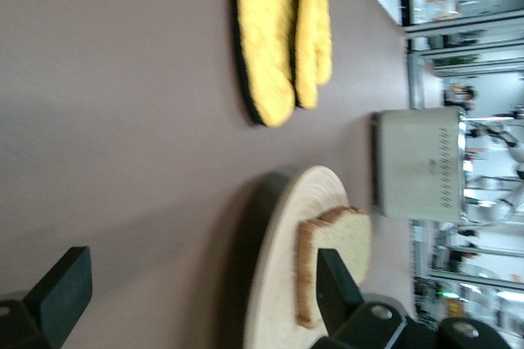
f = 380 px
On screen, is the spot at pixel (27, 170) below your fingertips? No
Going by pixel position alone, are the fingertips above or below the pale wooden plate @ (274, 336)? Above
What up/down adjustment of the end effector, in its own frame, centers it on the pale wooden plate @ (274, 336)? 15.2 cm down
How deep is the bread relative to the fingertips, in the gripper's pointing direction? About 26.6 cm
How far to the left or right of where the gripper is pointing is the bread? 14.0 cm to the right
